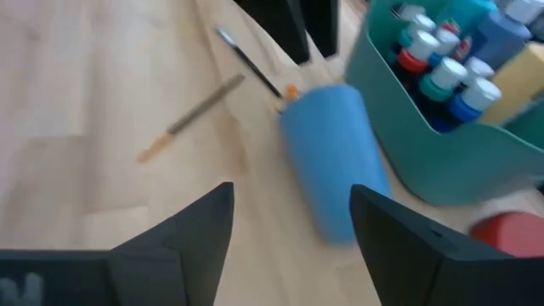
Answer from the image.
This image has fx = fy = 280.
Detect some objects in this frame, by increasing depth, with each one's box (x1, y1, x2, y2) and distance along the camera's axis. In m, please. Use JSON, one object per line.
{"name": "blue cup", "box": [280, 84, 390, 244], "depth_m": 0.216}
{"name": "green plastic bin", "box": [346, 0, 544, 206], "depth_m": 0.234}
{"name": "wooden paintbrush", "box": [137, 74, 245, 163], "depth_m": 0.261}
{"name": "red round container", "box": [470, 212, 544, 258], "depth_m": 0.268}
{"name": "yellow bottle", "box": [479, 43, 544, 125], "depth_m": 0.277}
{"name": "small paint bottle", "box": [435, 77, 502, 133], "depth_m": 0.289}
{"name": "small paint bottle", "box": [412, 58, 468, 128], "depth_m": 0.298}
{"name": "blue bottle", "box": [455, 0, 542, 71], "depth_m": 0.300}
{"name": "small paint bottle", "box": [454, 57, 495, 94], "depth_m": 0.303}
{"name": "small paint bottle", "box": [392, 31, 439, 90], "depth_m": 0.326}
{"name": "small paint bottle", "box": [426, 29, 460, 73], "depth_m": 0.329}
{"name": "small paint bottle", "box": [386, 14, 435, 65], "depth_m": 0.343}
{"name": "black paintbrush", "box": [215, 26, 282, 99], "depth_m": 0.394}

